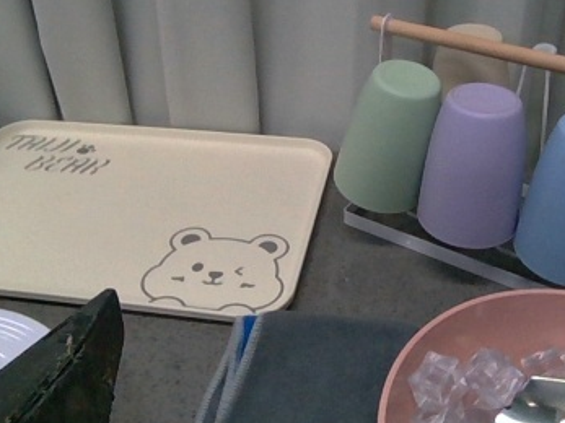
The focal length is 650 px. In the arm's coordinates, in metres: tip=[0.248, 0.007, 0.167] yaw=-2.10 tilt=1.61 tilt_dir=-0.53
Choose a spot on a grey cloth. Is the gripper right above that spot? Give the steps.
Grey cloth: pixel (290, 407)
Where the gripper would land: below the image
Gap right in the image ≈ -0.035 m
Gap up in the image ≈ 0.211 m
Image right, in the arm's axes = (cos(yaw), sin(yaw)) = (cos(-2.10), sin(-2.10)) = (-0.505, -0.863)
Image up, in the arm's axes = (-sin(yaw), cos(yaw)) = (0.863, -0.505)
Move = gap right × image right + gap up × image up = -0.035 × (-0.505, -0.863) + 0.211 × (0.863, -0.505) = (0.200, -0.076) m
New position = tip + move = (0.248, 0.007) + (0.200, -0.076) = (0.448, -0.069) m
Length of the move = √(0.200² + (-0.076)²) = 0.214 m
Lined up (within 0.02 m)? 0.214 ≥ 0.02, so no
